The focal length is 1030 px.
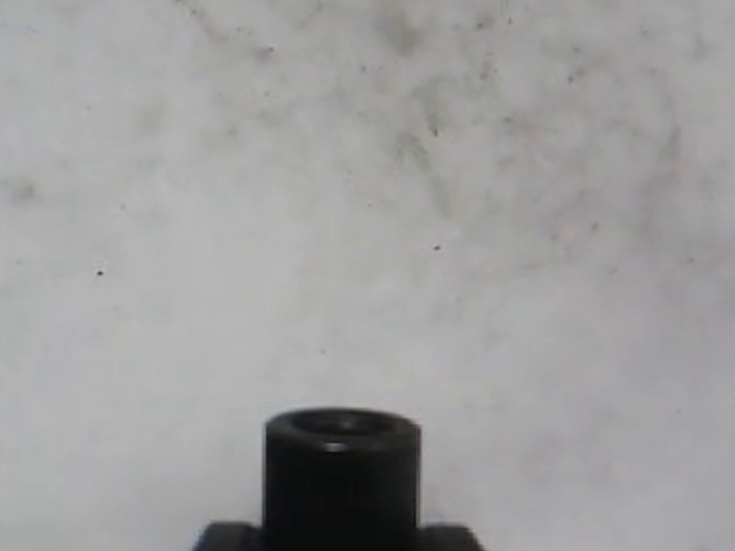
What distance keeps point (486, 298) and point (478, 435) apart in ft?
0.150

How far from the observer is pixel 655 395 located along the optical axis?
0.354 metres

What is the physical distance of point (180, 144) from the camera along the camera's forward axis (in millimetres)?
333

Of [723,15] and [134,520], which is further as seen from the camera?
[723,15]

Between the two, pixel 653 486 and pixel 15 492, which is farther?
pixel 653 486

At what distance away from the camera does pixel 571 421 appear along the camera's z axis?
34.7 cm

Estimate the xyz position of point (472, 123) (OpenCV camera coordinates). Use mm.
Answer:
(35, -51, 353)

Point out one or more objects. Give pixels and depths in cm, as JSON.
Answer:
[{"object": "black sleeve", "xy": [338, 488], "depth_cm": 10.5}]

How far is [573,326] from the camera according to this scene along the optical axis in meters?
0.352

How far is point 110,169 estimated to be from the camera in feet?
1.074

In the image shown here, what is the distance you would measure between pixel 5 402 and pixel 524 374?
166 mm

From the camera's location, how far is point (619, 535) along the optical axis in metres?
0.346

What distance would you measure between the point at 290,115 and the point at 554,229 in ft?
0.318

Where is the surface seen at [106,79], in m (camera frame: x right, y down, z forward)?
(-0.083, -0.062, 0.331)

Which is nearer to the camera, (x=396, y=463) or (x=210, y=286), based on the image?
(x=396, y=463)

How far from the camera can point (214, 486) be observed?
322mm

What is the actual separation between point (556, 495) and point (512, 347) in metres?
0.051

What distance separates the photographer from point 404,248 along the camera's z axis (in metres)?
0.343
